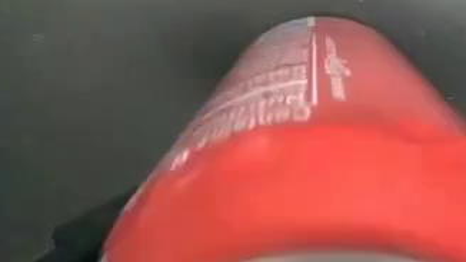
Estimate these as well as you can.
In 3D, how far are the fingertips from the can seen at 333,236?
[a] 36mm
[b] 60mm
[b]

